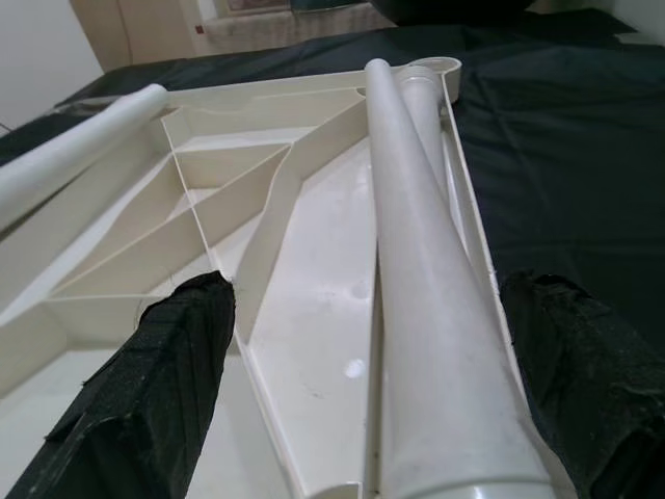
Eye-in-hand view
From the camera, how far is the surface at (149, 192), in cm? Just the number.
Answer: 31.3
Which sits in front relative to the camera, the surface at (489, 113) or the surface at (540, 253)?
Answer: surface at (540, 253)
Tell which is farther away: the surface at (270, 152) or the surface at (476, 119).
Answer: surface at (476, 119)
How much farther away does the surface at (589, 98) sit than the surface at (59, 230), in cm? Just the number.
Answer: 7.2
